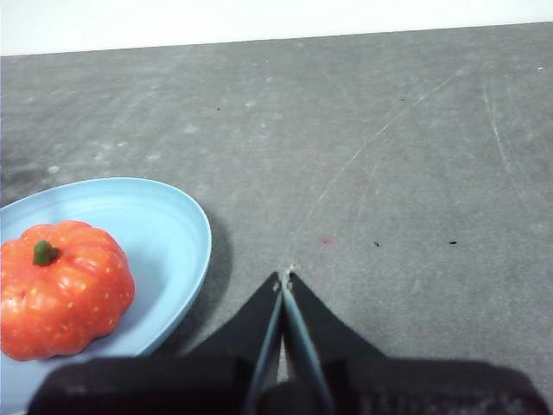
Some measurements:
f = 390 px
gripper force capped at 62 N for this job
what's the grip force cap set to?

The grip force cap is 62 N.

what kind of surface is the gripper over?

It's a dark grey, scuffed tabletop with some scratches and small marks.

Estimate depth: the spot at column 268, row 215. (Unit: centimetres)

31.7 centimetres.

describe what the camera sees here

A light blue plate holding an orange-red toy-like pumpkin with a green stem sits at the left of a scratched grey surface, with dark gripper fingers at the bottom.

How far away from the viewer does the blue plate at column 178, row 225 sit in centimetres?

30.2 centimetres.

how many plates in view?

just one

